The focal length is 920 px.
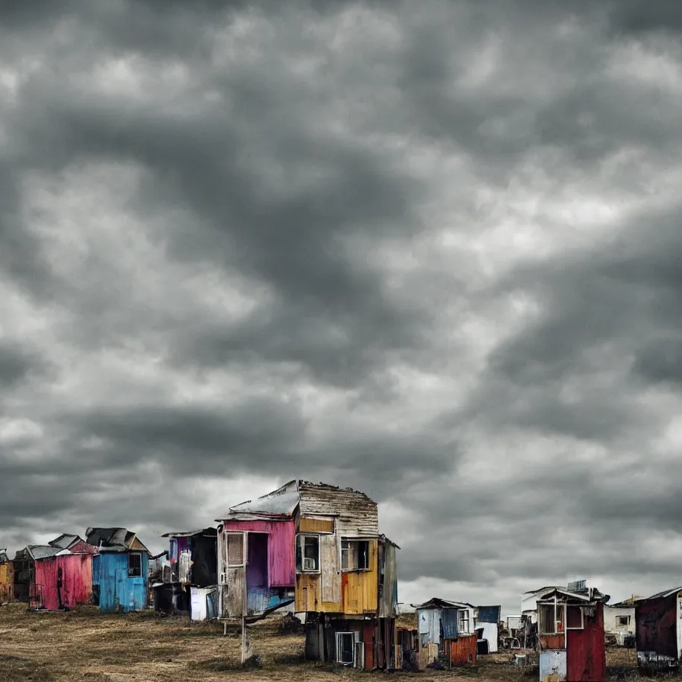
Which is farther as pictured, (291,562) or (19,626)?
(19,626)

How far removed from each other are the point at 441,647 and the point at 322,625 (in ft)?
28.6

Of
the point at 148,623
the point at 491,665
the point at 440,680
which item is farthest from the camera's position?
the point at 148,623

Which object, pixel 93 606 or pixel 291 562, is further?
pixel 93 606

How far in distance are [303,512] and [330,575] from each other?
12.2 feet

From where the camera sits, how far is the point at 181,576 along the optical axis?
72332 mm

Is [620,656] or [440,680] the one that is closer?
[440,680]

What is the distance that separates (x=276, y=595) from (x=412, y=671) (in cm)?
855

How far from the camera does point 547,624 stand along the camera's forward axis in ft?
145

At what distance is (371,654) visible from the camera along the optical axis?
49.8 metres

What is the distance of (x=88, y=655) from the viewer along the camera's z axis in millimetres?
49403

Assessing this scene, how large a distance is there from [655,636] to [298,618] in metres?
26.8

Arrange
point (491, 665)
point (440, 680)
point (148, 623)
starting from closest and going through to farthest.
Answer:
1. point (440, 680)
2. point (491, 665)
3. point (148, 623)

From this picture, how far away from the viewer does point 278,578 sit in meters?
48.5

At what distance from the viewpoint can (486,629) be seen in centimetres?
6515

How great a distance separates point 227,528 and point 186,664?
7.11m

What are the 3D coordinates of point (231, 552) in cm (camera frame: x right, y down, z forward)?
(-589, 1135, 4922)

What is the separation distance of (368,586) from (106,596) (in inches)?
1260

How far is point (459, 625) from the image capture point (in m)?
59.2

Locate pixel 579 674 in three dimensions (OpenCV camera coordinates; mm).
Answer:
(11340, 15863, 43534)

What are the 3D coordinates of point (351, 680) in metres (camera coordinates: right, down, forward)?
(0.48, 16.31, 44.02)

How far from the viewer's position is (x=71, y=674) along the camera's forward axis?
41.2 m

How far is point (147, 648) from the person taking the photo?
53.5 m
